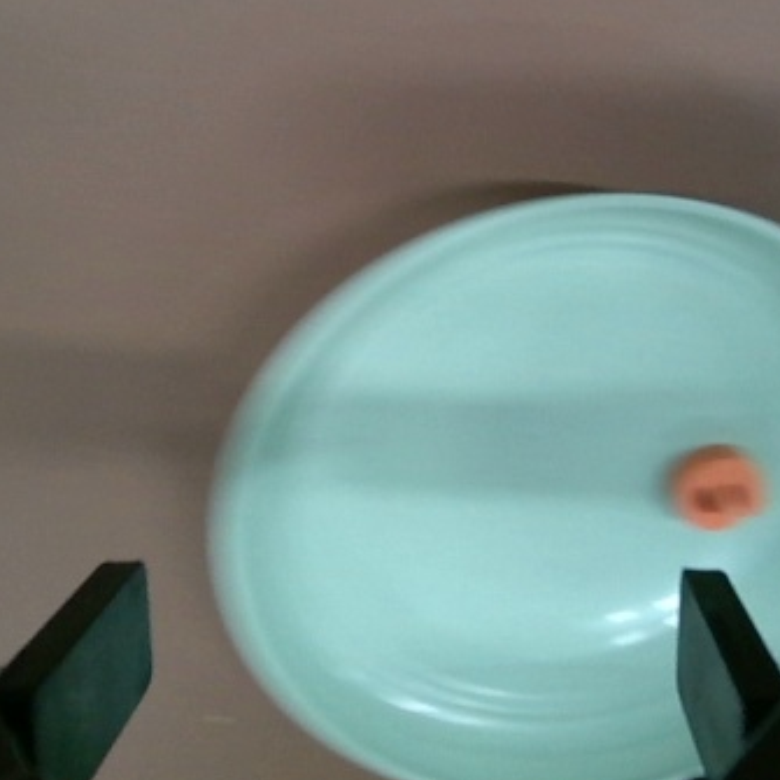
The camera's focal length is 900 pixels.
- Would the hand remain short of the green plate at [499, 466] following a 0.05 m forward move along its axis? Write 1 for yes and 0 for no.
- 1
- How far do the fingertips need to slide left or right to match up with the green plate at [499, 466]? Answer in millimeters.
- right by 17 mm
